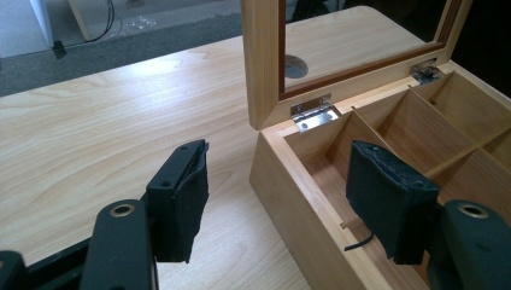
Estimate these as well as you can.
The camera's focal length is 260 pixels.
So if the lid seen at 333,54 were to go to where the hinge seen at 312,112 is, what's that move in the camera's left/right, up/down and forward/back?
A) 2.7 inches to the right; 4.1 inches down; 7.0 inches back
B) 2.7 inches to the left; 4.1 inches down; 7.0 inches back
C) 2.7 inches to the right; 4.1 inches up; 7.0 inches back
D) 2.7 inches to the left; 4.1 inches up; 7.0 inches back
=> B)
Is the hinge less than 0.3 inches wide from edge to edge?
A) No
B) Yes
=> A)
